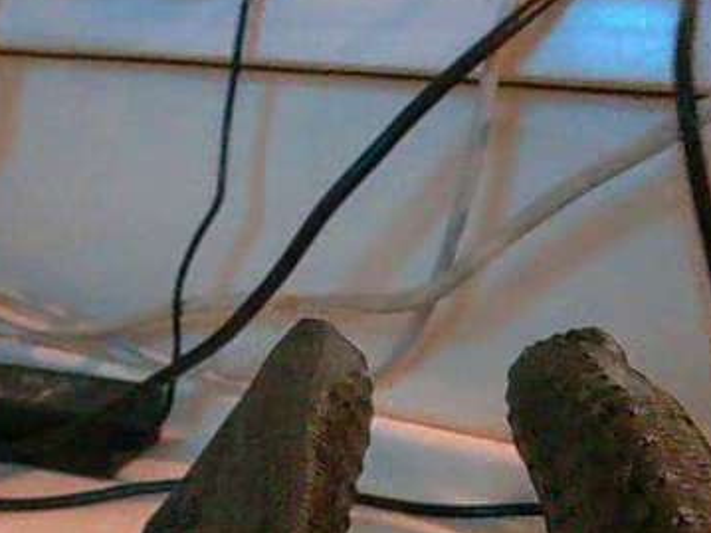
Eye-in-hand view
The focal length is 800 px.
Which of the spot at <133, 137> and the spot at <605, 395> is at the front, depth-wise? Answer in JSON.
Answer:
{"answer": "spot at <605, 395>"}
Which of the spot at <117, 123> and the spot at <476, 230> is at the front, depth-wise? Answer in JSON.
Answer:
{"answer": "spot at <476, 230>"}
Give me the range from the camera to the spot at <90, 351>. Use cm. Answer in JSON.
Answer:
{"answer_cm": 42.2}
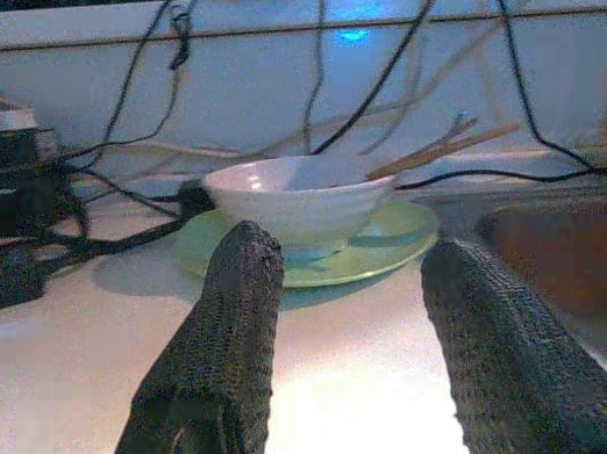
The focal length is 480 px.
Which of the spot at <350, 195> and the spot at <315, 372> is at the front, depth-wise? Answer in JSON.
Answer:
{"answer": "spot at <315, 372>"}
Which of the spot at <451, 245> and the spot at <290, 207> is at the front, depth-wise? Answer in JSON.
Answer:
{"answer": "spot at <451, 245>"}
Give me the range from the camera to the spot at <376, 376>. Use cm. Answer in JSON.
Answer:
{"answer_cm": 23.4}
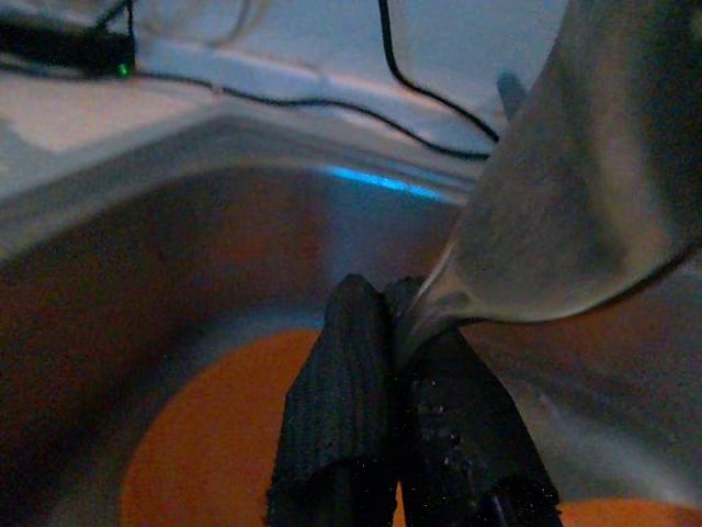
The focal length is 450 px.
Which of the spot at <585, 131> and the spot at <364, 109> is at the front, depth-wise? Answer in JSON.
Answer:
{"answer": "spot at <585, 131>"}
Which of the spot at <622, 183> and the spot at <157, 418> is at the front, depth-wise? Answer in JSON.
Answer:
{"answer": "spot at <622, 183>"}
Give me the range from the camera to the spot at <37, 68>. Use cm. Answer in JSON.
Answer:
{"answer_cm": 38.0}
